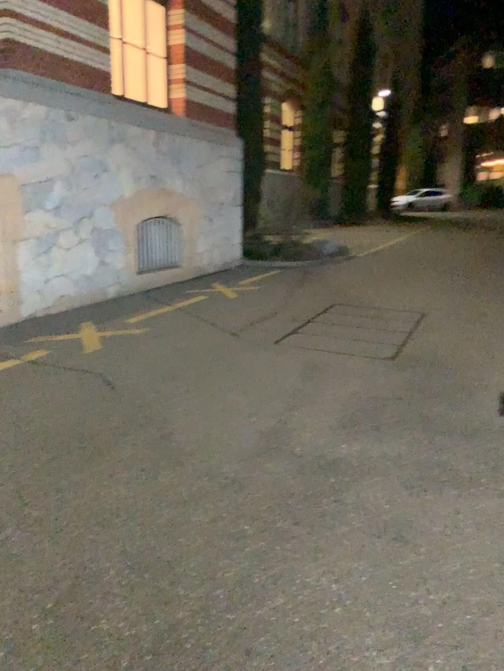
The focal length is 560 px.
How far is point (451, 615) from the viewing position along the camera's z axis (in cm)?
203

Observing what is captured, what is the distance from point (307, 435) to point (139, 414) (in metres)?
1.12

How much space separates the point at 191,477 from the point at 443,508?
127 cm

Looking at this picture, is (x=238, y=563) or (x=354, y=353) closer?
(x=238, y=563)

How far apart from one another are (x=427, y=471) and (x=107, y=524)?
170 cm

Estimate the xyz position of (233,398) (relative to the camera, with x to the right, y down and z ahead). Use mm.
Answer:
(-123, 502, 3969)

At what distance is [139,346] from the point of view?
194 inches

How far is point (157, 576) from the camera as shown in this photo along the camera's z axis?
2.20 m

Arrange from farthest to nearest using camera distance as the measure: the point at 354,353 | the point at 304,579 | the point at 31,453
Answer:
the point at 354,353 → the point at 31,453 → the point at 304,579

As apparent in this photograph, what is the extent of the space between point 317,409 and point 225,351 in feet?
4.10

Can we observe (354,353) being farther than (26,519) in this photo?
Yes

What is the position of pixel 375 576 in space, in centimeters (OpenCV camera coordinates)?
(50, 99, 222)

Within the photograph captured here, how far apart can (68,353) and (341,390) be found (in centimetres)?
235

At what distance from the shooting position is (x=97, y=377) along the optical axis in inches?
169

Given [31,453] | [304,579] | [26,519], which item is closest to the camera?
[304,579]

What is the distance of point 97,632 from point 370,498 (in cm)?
143

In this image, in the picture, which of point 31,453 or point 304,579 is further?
point 31,453

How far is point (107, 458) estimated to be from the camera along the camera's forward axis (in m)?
3.12

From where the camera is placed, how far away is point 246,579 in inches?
86.3

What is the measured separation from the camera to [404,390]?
4.16m

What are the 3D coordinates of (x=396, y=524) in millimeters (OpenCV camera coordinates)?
(672, 907, 2572)

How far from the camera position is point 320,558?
2324 mm

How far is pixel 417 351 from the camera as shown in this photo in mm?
4879
